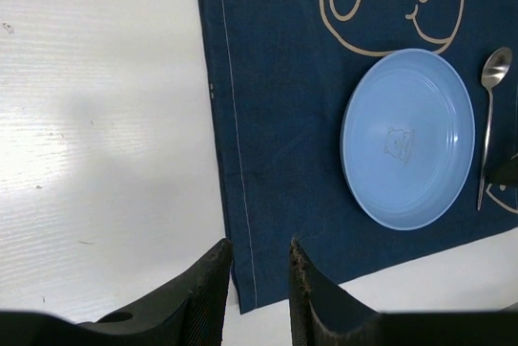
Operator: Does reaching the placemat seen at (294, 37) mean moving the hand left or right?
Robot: right
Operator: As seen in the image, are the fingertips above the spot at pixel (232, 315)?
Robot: yes
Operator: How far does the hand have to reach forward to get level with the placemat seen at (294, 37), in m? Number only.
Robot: 0.272
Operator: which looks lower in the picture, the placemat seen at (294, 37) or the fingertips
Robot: the fingertips
